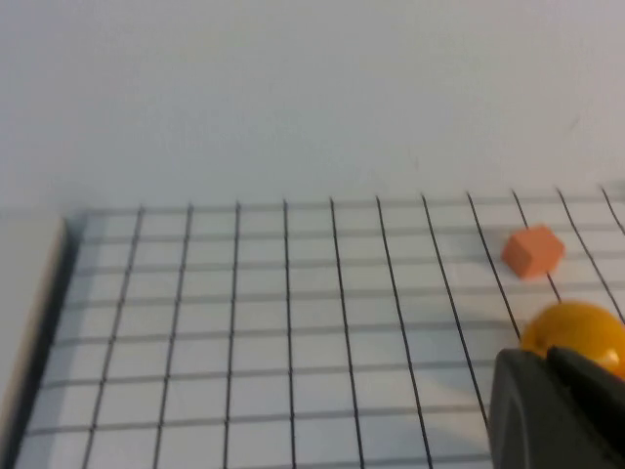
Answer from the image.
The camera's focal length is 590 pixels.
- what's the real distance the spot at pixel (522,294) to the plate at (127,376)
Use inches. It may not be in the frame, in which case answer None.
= None
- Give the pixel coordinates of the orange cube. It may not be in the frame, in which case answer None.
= (532,250)
